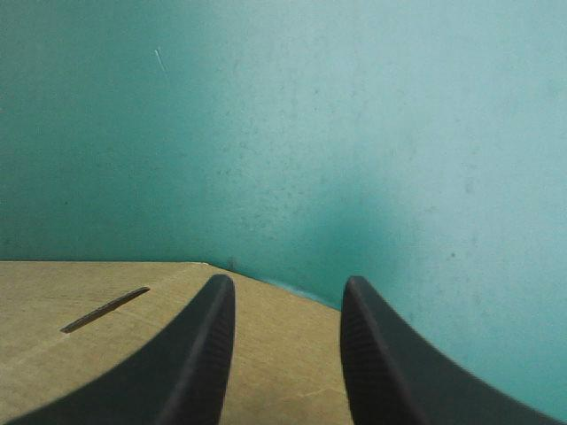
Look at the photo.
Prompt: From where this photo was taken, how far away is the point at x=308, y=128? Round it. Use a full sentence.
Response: The point at x=308, y=128 sits 0.27 m from the camera.

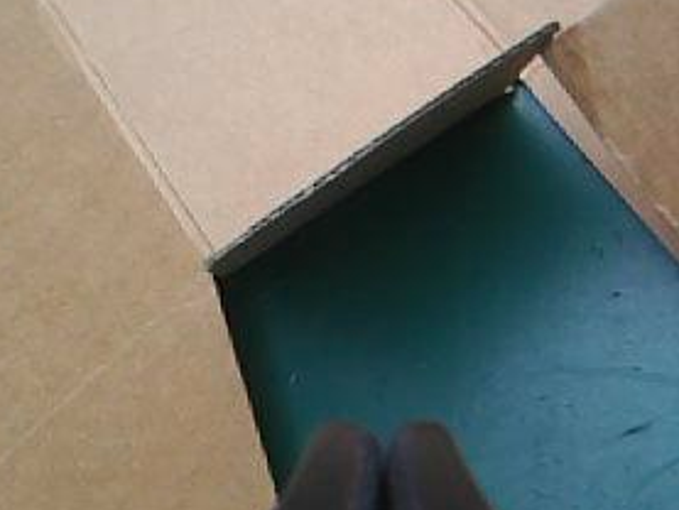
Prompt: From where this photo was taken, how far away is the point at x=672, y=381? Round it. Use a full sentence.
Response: The point at x=672, y=381 sits 0.30 m from the camera.

